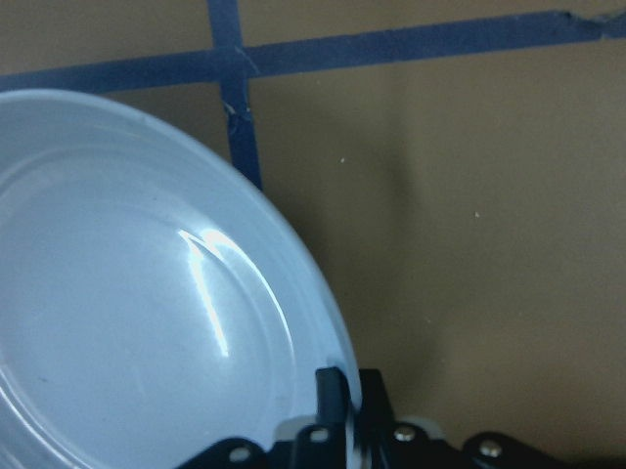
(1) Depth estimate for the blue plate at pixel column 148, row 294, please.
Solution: about 190 millimeters
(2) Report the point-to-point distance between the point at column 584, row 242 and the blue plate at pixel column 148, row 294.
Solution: about 168 millimeters
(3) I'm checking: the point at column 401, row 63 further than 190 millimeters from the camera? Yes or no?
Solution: no
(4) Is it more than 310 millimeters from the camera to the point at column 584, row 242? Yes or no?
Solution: no
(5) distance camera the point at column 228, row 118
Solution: about 156 millimeters
